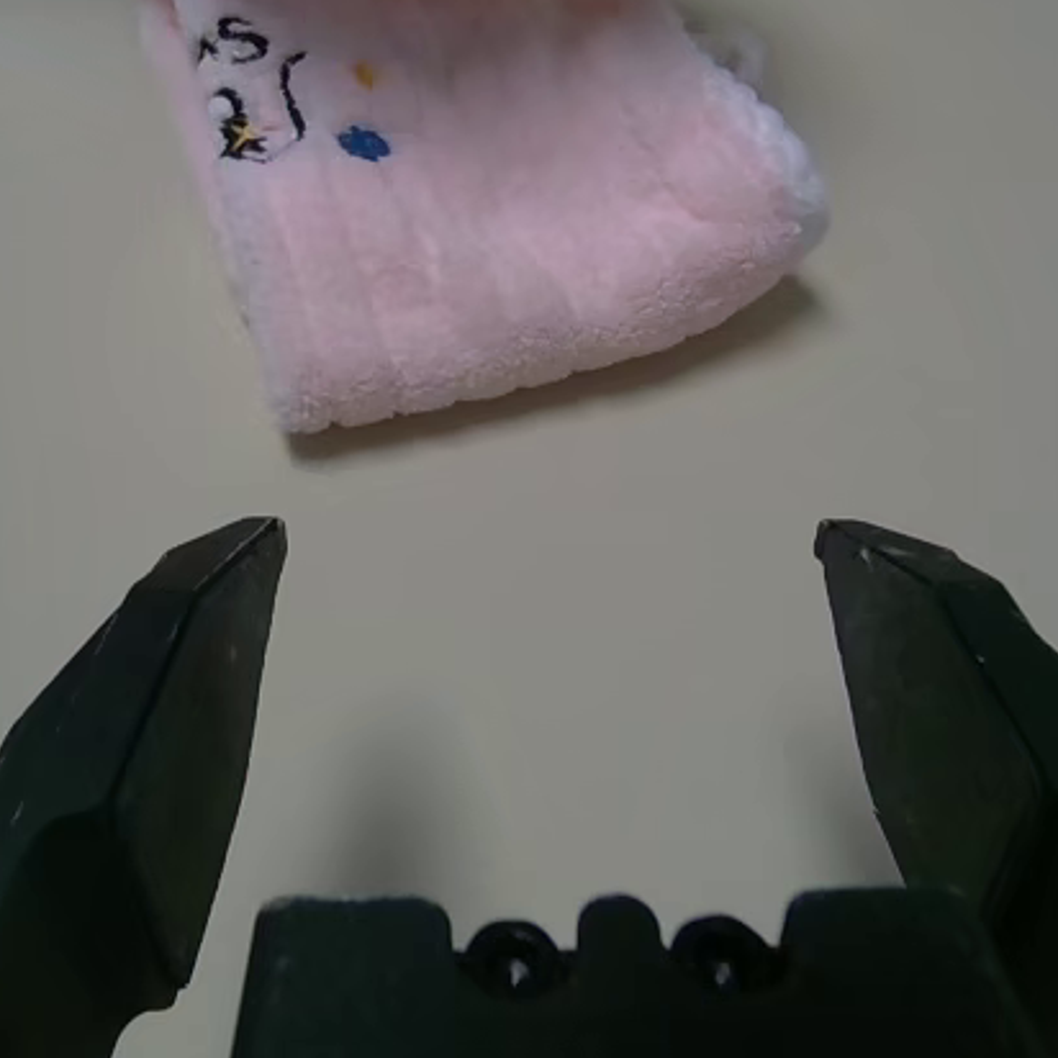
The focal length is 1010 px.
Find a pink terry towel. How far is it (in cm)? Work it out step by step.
Pixel: (486, 181)
Endpoints: (196, 167), (668, 6)
Apparent size = sqrt((668 - 196)**2 + (167 - 6)**2) = 499 px
Physical size ~ 12.0 cm
Distance = focal length * physical size / apparent size = 1010 * 12.0 / 499 = 24.3 cm
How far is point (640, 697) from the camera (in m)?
0.173
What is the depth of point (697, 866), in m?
0.157
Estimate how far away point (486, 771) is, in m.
0.163
